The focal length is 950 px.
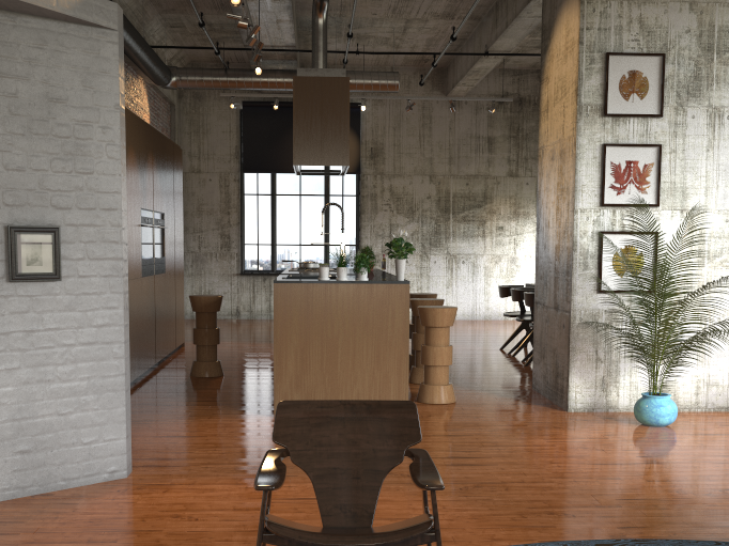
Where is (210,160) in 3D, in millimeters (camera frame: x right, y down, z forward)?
(-3193, -2306, 19847)

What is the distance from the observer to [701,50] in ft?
29.5

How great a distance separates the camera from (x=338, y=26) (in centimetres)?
1641

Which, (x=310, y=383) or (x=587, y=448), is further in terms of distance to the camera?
(x=310, y=383)

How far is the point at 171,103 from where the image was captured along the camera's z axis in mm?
19132

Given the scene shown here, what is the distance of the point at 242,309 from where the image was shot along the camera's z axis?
1998 cm

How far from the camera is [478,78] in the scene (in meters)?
17.8

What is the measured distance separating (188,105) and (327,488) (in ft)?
53.3

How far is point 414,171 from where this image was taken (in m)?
20.1

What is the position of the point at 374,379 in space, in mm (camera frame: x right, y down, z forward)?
(94, 987, 8702)

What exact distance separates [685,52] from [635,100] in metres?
0.65

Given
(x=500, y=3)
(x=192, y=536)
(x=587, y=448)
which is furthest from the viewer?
(x=500, y=3)

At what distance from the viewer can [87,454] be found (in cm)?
615

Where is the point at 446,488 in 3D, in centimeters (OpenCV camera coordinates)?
(54, 141, 612)

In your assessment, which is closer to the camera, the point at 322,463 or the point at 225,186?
the point at 322,463

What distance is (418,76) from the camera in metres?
20.0

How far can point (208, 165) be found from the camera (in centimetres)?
1985

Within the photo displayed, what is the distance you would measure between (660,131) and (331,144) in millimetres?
3897

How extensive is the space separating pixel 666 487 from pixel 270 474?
123 inches

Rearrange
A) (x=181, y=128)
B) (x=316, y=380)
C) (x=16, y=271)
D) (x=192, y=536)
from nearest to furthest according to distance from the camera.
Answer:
(x=192, y=536)
(x=16, y=271)
(x=316, y=380)
(x=181, y=128)

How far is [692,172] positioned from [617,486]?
394 cm

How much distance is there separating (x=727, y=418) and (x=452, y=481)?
12.2 feet

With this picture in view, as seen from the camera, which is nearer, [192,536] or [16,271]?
[192,536]
